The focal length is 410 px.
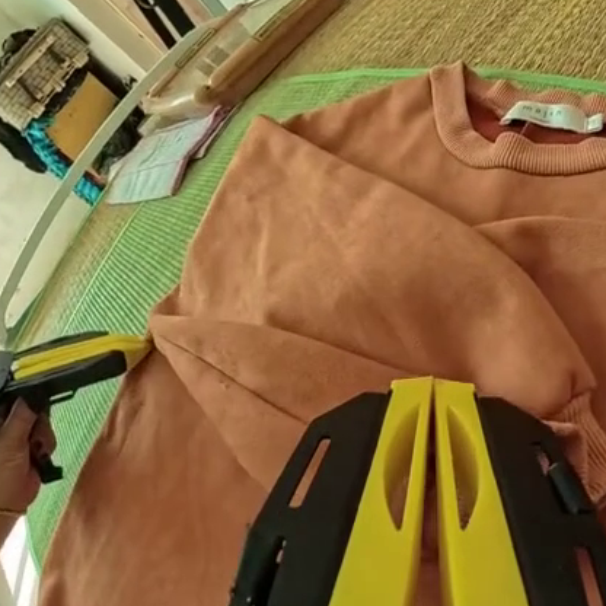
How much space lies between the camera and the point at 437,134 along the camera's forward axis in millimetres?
300

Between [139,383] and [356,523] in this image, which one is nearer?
[356,523]

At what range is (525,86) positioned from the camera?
283mm

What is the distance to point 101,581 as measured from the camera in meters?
0.34

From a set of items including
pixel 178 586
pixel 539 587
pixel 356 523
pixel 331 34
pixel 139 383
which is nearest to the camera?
pixel 539 587

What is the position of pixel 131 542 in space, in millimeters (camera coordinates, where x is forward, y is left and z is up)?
(329, 172, -204)

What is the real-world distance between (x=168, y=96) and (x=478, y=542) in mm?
860

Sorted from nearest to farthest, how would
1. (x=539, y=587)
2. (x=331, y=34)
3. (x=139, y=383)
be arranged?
(x=539, y=587) < (x=139, y=383) < (x=331, y=34)

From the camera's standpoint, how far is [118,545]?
1.112ft

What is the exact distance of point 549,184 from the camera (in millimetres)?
220

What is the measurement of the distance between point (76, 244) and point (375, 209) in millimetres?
838

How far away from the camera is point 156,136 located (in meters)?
0.80

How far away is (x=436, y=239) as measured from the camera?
8.57 inches

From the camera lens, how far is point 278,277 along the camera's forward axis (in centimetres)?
30.0

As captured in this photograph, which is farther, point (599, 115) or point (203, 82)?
point (203, 82)

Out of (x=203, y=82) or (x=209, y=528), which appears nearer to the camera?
(x=209, y=528)

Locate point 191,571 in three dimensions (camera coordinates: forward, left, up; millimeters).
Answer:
(272, 99, -196)

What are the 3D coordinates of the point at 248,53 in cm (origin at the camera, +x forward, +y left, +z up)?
(58.6, 10.4, 37.8)

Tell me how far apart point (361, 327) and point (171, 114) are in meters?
0.67

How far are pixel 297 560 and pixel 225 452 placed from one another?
0.25 meters

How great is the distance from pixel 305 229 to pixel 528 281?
173 millimetres

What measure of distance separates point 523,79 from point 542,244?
0.650ft

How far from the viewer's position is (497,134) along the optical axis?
26.6 cm
